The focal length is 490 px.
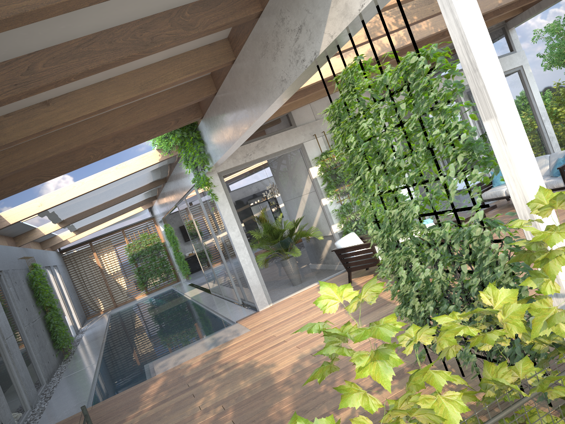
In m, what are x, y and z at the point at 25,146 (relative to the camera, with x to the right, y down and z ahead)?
(-3.01, -0.77, 5.73)

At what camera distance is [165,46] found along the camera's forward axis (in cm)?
412

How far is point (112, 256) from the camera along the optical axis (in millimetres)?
21100

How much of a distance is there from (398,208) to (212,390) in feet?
11.2

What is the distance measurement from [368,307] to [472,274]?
348 cm

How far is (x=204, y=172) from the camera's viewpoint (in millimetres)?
8244

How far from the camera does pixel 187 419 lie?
5.11 m

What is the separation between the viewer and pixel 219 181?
29.4 feet

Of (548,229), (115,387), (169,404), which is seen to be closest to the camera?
(548,229)

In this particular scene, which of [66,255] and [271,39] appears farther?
[66,255]

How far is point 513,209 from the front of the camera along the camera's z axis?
9.27 metres

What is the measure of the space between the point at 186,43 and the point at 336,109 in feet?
6.72

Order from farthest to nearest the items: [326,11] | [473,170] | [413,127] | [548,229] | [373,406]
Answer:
1. [326,11]
2. [413,127]
3. [473,170]
4. [548,229]
5. [373,406]

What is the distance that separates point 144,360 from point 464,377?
6.76 metres

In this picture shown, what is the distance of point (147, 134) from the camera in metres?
7.33

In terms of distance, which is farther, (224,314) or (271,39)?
(224,314)

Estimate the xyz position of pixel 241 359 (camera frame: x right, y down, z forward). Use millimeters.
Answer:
(-543, 1950, 6464)

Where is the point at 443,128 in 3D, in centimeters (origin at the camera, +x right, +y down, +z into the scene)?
(93, -48, 281)

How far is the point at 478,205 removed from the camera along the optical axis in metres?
2.76

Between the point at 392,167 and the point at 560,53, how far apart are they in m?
16.4

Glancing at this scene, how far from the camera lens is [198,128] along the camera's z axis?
812 centimetres

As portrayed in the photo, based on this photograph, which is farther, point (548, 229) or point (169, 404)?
point (169, 404)

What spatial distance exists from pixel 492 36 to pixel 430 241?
9.73 metres
